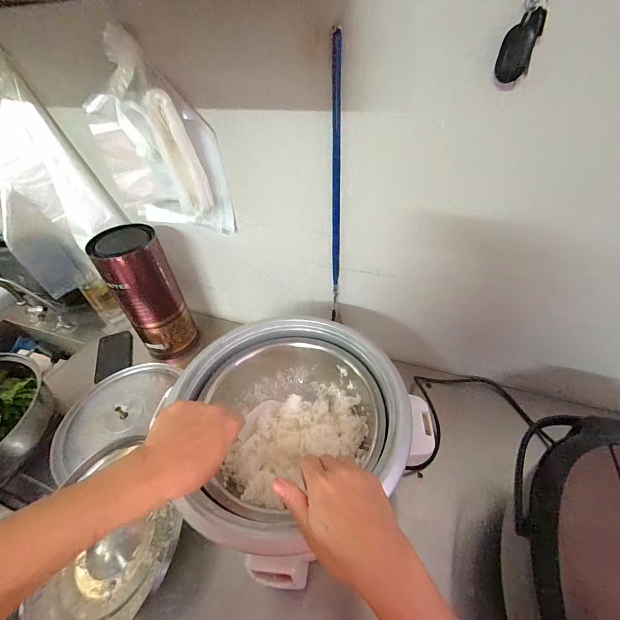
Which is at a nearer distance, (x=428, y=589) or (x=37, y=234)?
(x=428, y=589)

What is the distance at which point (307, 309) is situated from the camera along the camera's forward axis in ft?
2.525

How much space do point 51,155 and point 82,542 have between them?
2.636 feet

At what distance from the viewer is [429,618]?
0.774ft

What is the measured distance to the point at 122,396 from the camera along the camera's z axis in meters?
0.729

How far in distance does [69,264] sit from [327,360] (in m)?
0.799

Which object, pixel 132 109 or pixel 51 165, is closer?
pixel 132 109

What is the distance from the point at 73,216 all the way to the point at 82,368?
39.1cm

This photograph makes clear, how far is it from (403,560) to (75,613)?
0.507 m

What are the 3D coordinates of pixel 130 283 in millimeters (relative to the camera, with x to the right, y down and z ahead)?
(-381, -55, 665)

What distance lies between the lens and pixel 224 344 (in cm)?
51.1

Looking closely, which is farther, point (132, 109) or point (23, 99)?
point (23, 99)

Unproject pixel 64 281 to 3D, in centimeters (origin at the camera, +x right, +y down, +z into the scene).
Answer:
(-68.4, -8.0, 87.6)

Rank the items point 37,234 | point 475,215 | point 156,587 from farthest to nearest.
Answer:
point 37,234, point 475,215, point 156,587

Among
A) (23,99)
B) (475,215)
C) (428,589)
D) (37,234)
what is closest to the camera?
(428,589)

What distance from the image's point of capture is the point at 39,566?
0.229 m

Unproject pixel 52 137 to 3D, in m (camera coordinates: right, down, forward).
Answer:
(-0.563, -0.378, 0.689)

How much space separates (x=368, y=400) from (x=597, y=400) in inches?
23.23

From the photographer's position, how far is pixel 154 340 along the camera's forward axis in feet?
2.562

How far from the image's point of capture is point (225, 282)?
0.838 meters

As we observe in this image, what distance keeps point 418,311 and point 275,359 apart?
1.221 ft

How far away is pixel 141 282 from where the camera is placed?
26.73 inches

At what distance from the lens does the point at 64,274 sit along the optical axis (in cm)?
87.1
